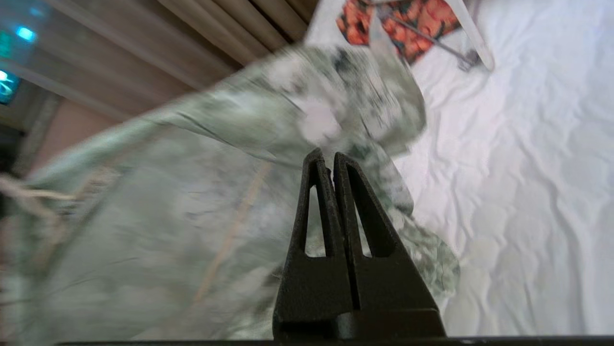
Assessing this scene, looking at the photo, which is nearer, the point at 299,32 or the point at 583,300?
the point at 583,300

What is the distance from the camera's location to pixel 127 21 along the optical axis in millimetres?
1429

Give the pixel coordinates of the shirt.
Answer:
[192, 192]

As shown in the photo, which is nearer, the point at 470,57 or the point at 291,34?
the point at 470,57

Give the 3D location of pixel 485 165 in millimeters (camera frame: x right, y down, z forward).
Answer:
(388, -18, 667)

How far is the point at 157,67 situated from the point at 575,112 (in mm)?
1663

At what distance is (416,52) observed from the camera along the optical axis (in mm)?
846

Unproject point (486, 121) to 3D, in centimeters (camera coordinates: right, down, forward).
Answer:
(40.6, -11.8, 69.3)

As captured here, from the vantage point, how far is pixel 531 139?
0.626 metres

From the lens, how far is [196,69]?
1.696m

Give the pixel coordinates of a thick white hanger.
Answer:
(472, 33)

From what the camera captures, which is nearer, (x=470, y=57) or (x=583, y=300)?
(x=583, y=300)

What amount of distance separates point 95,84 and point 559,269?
5.694 feet

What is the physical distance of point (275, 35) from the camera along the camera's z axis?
5.771ft

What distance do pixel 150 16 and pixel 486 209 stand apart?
65.27 inches

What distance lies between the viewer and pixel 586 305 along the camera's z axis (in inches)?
19.59

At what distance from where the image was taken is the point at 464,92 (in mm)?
746

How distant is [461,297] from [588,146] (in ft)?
1.211

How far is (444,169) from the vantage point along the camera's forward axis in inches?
28.36
